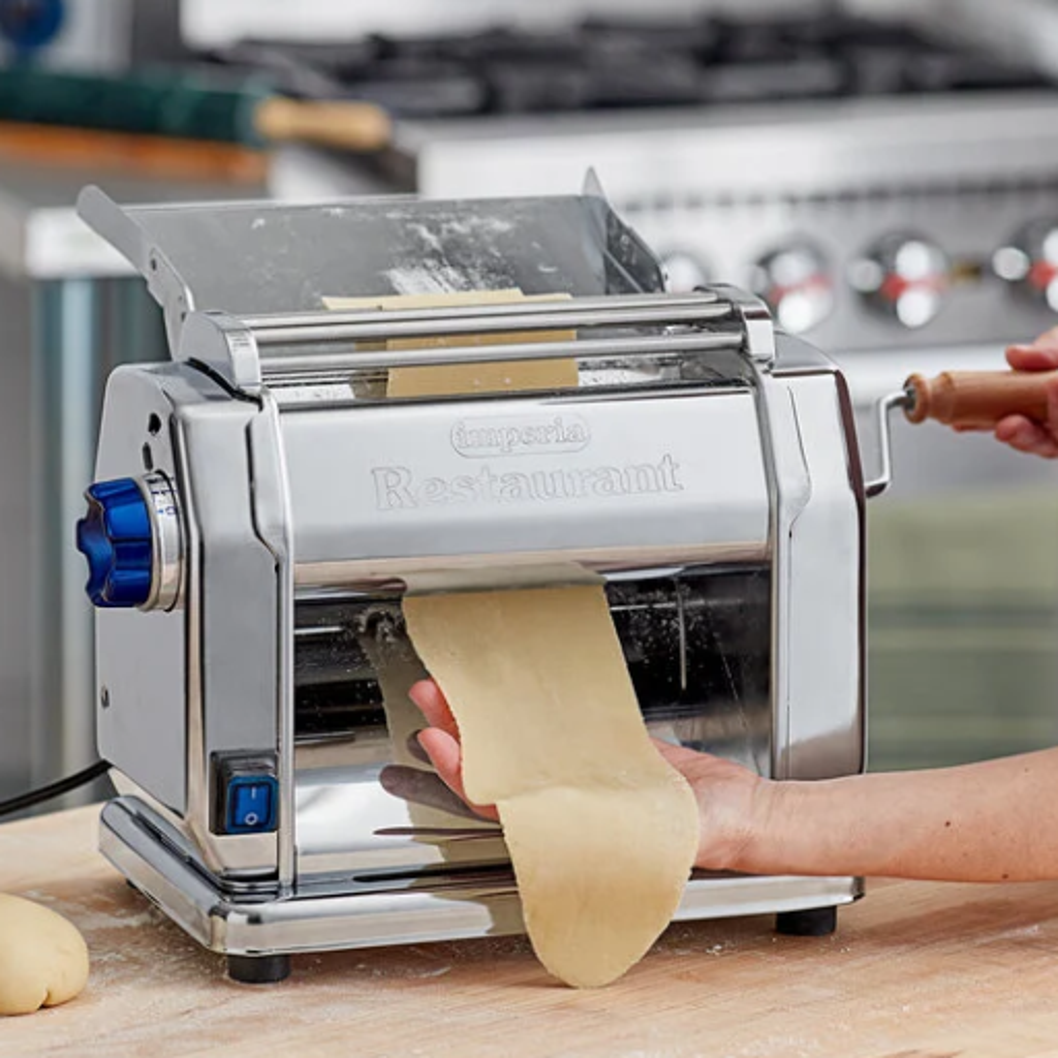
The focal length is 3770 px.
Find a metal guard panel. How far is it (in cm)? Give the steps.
Location: (372, 251)
Edge pixels: (83, 218), (654, 259)
Size in the image = sqrt((654 - 83)^2 + (259 - 218)^2) = 572 px
True size: about 26.2 cm
Depth = focal length * true size / size in the image = 3770 * 26.2 / 572 = 172.7 cm
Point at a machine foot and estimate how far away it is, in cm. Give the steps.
Location: (259, 968)
Edge pixels: (228, 968), (288, 968)
Size in the image = 288 - 228 = 60 px
True size: about 2.5 cm
Depth = focal length * true size / size in the image = 3770 * 2.5 / 60 = 157.1 cm
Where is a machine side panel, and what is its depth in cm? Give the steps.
Location: (135, 633)
Edge pixels: (131, 368), (151, 794)
Size in the image = sqrt((151 - 131)^2 + (794 - 368)^2) = 426 px
True size: about 18.5 cm
Depth = focal length * true size / size in the image = 3770 * 18.5 / 426 = 163.7 cm
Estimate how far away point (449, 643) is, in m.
1.62
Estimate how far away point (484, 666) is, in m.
1.63
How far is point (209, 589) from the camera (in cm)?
155.1
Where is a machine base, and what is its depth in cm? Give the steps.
Location: (397, 904)
Edge pixels: (100, 848), (856, 897)
Size in the image = sqrt((856 - 100)^2 + (897 - 848)^2) = 758 px
True size: about 32.2 cm
Depth = focal length * true size / size in the image = 3770 * 32.2 / 758 = 160.2 cm
